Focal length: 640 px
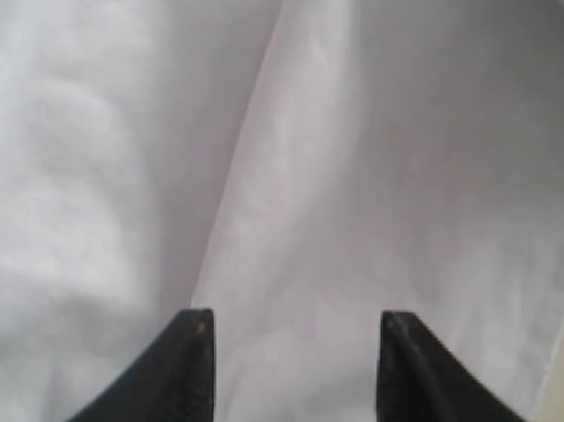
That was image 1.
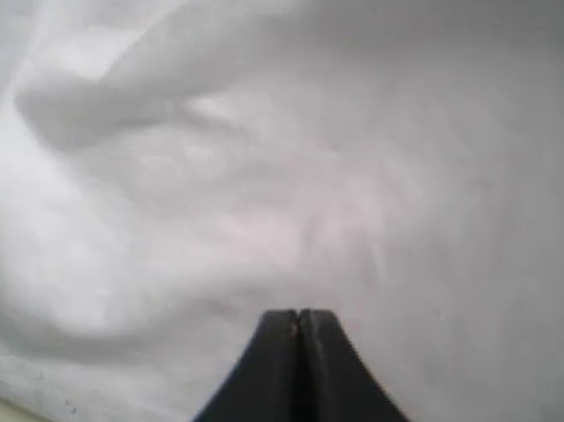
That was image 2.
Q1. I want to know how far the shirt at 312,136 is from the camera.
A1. 8.9 in.

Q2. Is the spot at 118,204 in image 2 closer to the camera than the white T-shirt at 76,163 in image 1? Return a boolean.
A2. False

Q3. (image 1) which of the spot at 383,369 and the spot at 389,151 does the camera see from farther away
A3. The spot at 389,151.

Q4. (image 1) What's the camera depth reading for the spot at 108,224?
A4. 8.0 in.

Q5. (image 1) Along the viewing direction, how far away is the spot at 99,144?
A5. 7.8 in.

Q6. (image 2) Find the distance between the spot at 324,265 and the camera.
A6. 9.2 in.

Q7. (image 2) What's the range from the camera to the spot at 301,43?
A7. 8.6 in.

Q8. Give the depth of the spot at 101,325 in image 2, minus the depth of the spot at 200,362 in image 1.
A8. 5.3 in.

